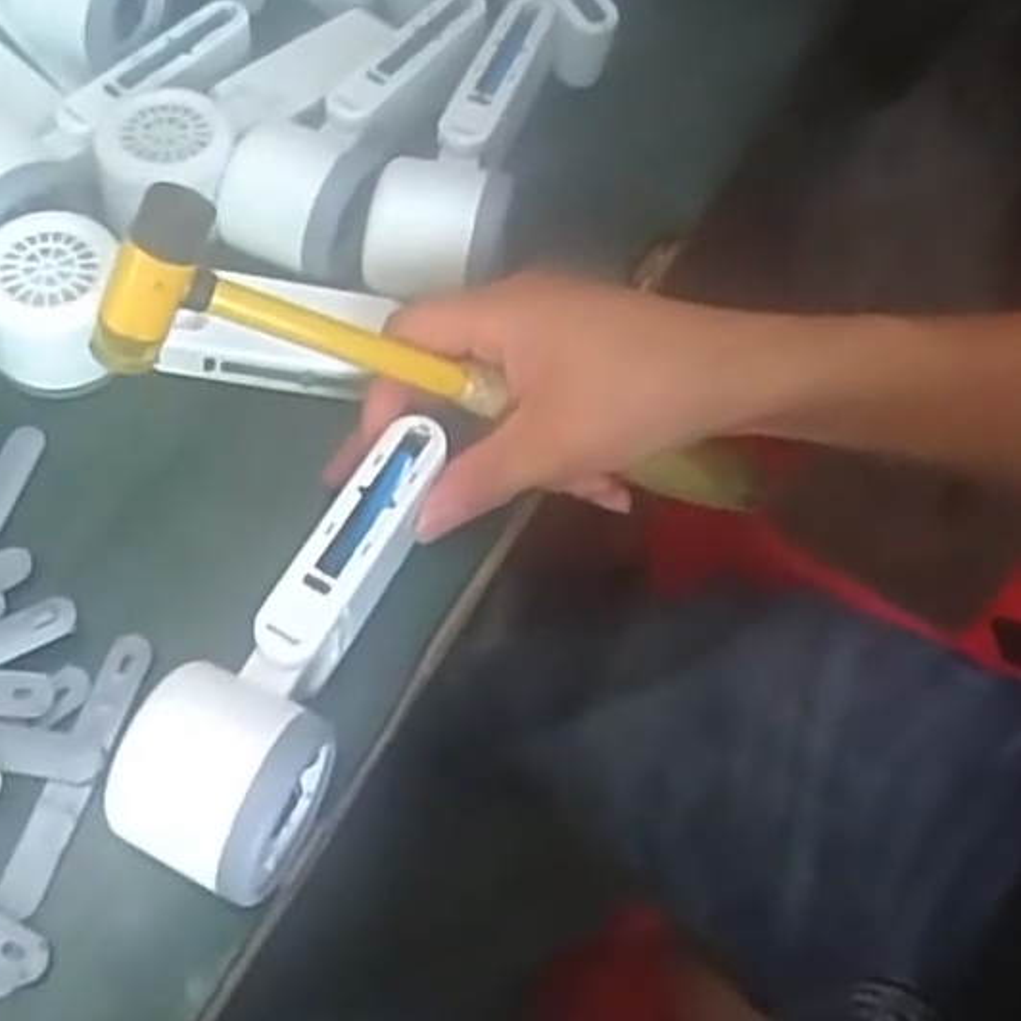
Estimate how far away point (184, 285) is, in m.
0.407
